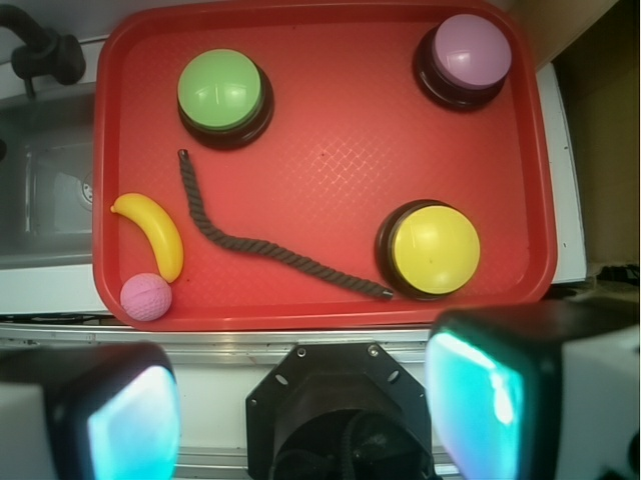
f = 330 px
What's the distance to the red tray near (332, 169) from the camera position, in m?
Approximately 0.297 metres

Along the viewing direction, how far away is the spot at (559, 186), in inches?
Approximately 11.8 inches

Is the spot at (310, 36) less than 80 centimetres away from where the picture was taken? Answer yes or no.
Yes

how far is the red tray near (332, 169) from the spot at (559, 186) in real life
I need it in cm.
Approximately 21.9 centimetres

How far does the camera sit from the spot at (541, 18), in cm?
Approximately 27.0 centimetres

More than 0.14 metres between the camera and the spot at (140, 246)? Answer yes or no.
Yes

